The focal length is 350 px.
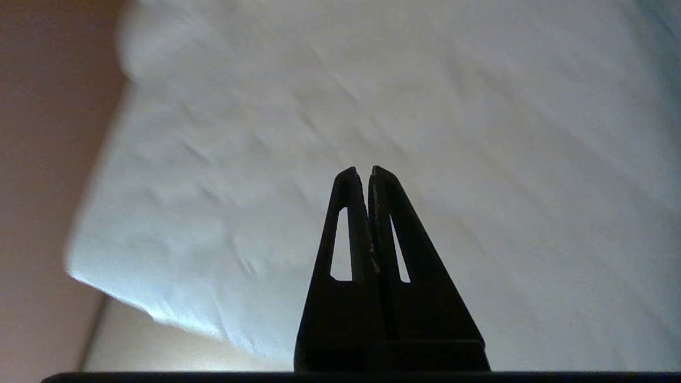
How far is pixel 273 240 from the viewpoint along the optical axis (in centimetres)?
73.4

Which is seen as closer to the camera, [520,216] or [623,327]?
[623,327]

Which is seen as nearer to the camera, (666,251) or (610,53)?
(666,251)

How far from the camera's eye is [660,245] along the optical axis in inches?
16.43

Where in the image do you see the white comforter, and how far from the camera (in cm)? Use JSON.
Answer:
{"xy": [427, 104], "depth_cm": 65.1}

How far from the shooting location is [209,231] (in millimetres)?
854

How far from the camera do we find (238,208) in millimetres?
829

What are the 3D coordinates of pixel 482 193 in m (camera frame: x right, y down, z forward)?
(0.224, 0.003, 0.546)

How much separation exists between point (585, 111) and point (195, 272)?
84.2 cm

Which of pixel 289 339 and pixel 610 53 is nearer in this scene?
pixel 610 53

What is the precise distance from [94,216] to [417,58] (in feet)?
3.932

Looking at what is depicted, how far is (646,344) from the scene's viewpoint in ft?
1.293

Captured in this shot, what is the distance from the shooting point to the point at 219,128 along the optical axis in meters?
0.991

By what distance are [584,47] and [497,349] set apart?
48.2cm

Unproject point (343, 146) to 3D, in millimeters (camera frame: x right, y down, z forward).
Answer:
(6, -94, 725)

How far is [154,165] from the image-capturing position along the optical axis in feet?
3.639

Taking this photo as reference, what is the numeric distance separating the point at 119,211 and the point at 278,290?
76.1 centimetres

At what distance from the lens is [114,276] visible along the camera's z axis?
102.0 cm
